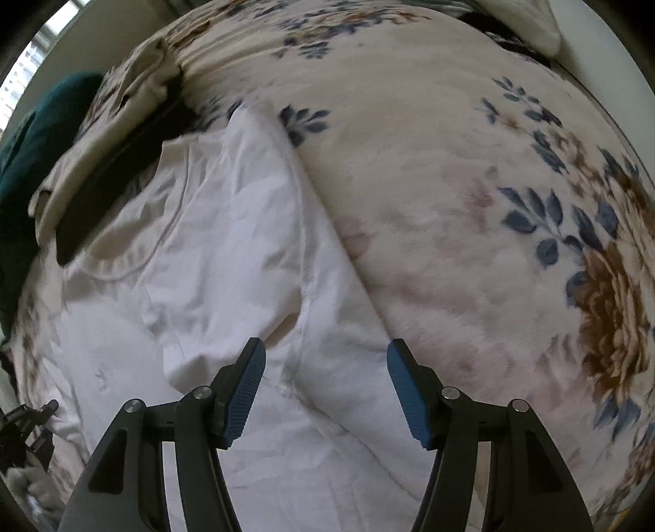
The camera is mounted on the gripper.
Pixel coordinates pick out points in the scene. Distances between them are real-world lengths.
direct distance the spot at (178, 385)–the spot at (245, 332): 0.064 metres
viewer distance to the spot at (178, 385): 0.132 metres
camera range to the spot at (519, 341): 0.113 metres
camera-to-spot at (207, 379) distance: 0.133 metres
